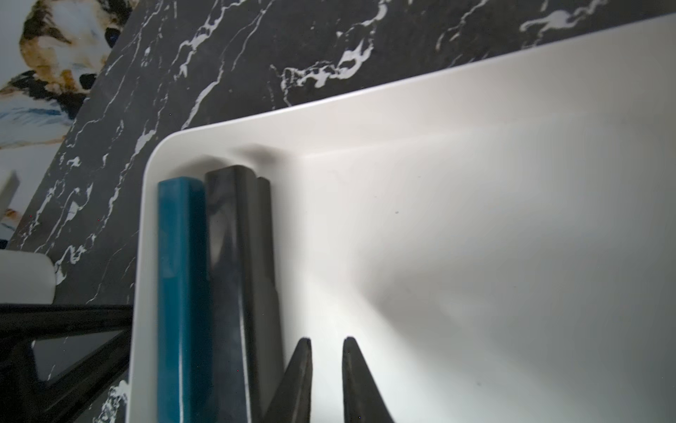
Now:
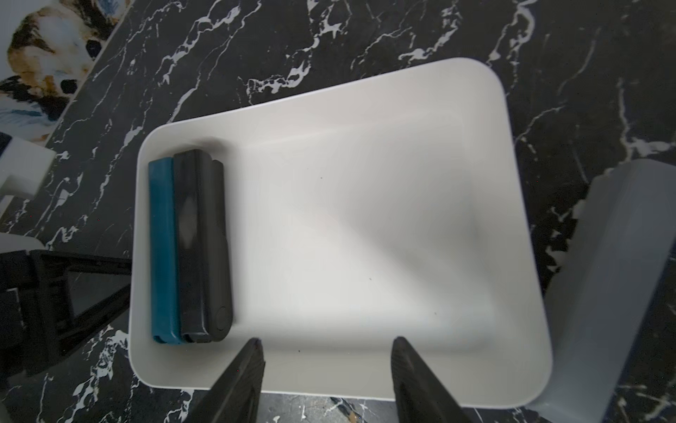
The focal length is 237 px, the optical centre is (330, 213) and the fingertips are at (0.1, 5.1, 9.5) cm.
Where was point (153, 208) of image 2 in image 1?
[162, 245]
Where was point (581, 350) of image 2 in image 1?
out of view
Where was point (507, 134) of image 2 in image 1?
out of view
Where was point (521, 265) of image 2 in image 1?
out of view
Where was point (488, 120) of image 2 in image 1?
out of view
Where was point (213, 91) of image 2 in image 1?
[238, 85]
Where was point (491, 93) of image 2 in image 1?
out of view
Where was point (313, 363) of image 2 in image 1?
out of view
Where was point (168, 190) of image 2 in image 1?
[178, 223]
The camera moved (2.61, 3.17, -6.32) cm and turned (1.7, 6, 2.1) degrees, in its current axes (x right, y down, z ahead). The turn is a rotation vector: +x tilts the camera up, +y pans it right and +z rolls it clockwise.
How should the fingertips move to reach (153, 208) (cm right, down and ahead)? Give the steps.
In image 1: (162, 245)
Lens distortion: small
Corrected for the turn = (162, 245) rotated by (-1.7, -6, -2.1) degrees = (122, 262)
Parallax in y = 262 - 208 = 54 px
Pixels from centre = 262 - 213 = 49 px
Depth = (focal length * move down - pixels from centre * move ahead) / parallax = (237 * 3.17 - 49 * (-6.32)) / 54 = (751.29 - (-309.68)) / 54 = 1060.97 / 54 = 19.6 cm
Right of the camera = (x - centre x) * depth / focal length = (153 - 330) * 19.6 / 237 = -14.6 cm
Down from the camera = (y - centre y) * depth / focal length = (208 - 213) * 19.6 / 237 = -0.4 cm
From the fingertips = (right, down, depth) - fingertips = (-14.6, -0.4, 19.6) - (0.1, 5.1, 9.5) = (-14.7, -5.5, 10.1) cm
Between the fingers? no
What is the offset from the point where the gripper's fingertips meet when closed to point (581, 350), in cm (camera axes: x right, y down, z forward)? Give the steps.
In image 1: out of view, so can't triangulate
Estimated depth ≈ 12.5 cm
Right of the camera ≈ 13.3 cm
Down from the camera ≈ 6.7 cm
From the fingertips = (right, down, depth) - fingertips = (13.3, 6.7, 12.5) - (0.1, 5.1, 9.5) = (13.2, 1.6, 3.0) cm
Between the fingers? no
